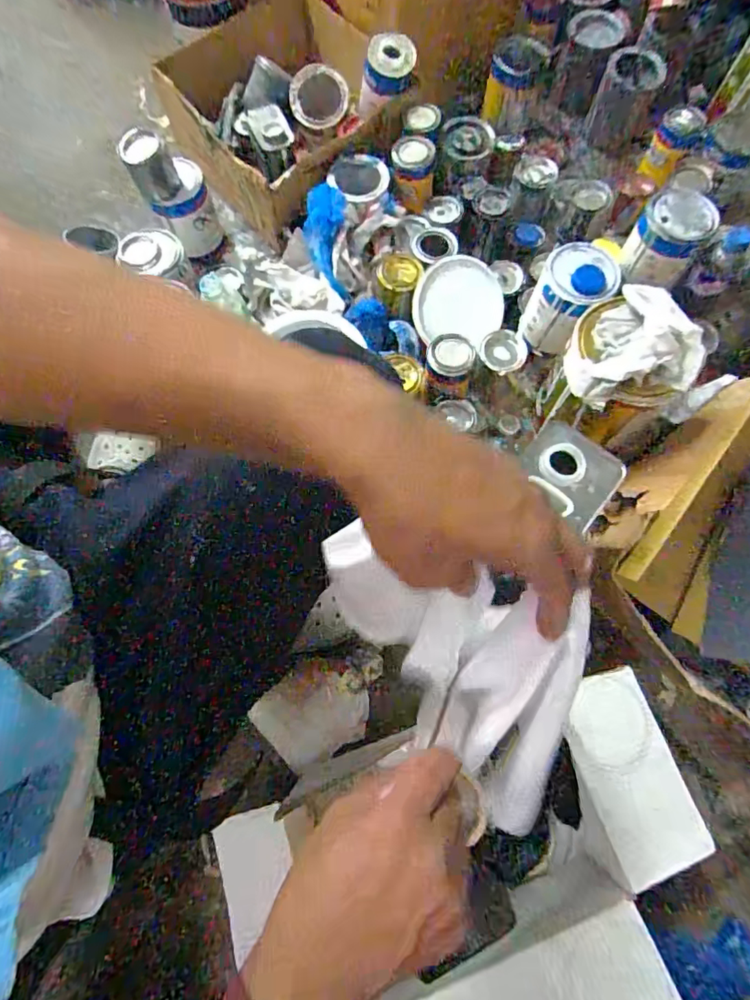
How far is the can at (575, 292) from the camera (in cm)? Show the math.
Edge pixels: (603, 250), (523, 339)
Real span ≈ 17.8 cm
Apparent span = √((603 - 523)² + (339 - 250)²) = 120 px
Focal length ≈ 510 px
Depth = focal length · real span / apparent span = 510 · 17.8 / 120 = 75.7 cm
